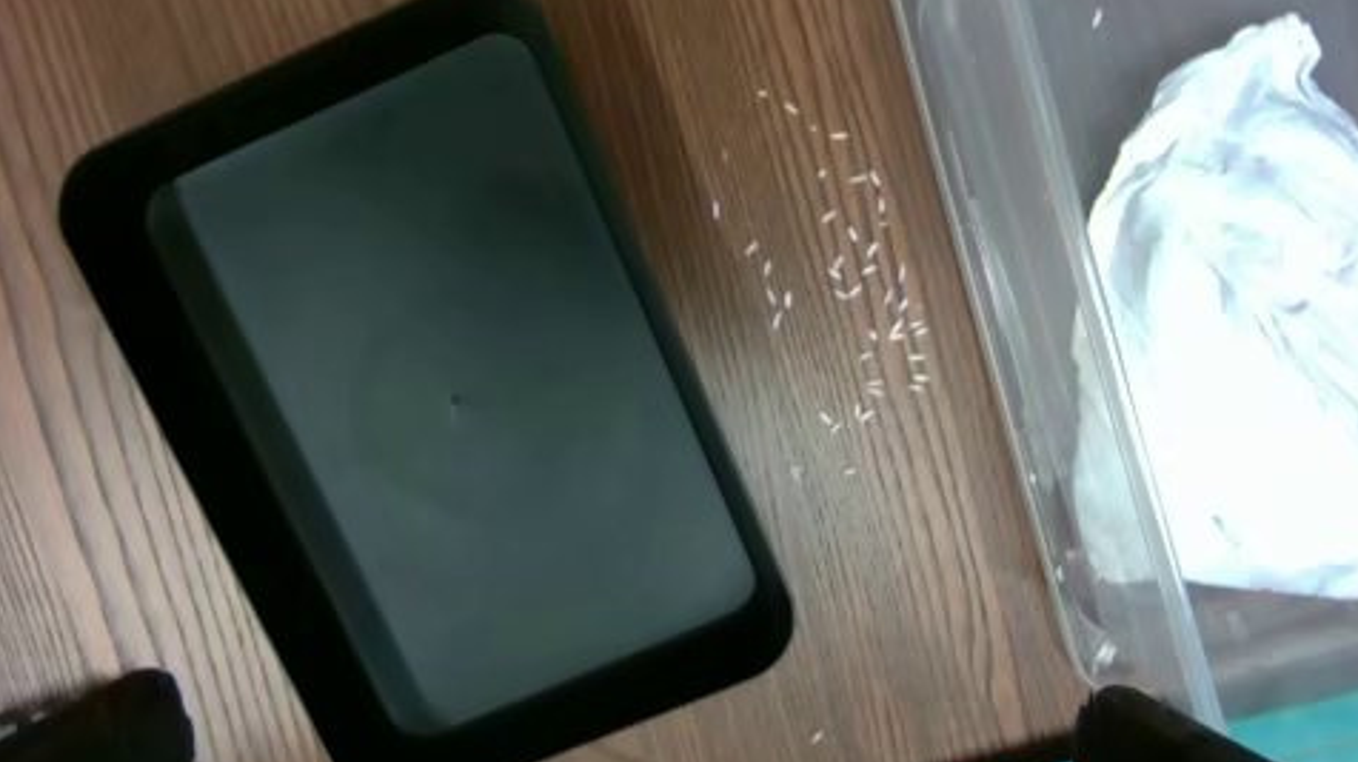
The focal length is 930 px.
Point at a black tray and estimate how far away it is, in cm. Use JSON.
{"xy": [529, 617], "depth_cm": 38.7}
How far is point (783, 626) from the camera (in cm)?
37.1
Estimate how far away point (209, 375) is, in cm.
37.2
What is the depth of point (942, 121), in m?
0.351
